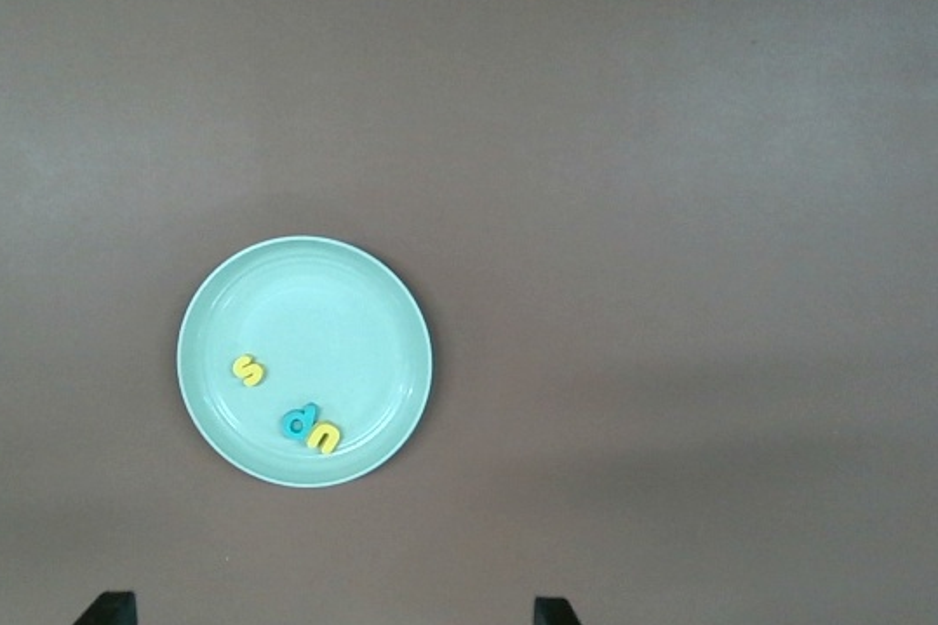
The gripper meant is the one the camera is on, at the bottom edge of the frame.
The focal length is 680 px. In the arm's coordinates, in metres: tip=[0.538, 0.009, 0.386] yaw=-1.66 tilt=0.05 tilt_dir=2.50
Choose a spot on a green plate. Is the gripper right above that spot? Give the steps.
Green plate: pixel (347, 295)
Spot straight below the gripper: (380, 365)
Error right in the image ≈ -0.026 m
Error up in the image ≈ 0.057 m
Image right, in the arm's axes = (cos(yaw), sin(yaw)) = (cos(-1.66), sin(-1.66)) = (-0.089, -0.996)
Image up, in the arm's axes = (-sin(yaw), cos(yaw)) = (0.996, -0.089)
Move = error right × image right + error up × image up = -0.026 × (-0.089, -0.996) + 0.057 × (0.996, -0.089) = (0.059, 0.021) m
New position = tip + move = (0.538, 0.009) + (0.059, 0.021) = (0.597, 0.030) m
Distance to move = √(0.059² + 0.021²) = 0.063 m
Lined up (within 0.02 m)? 0.063 ≥ 0.02, so no
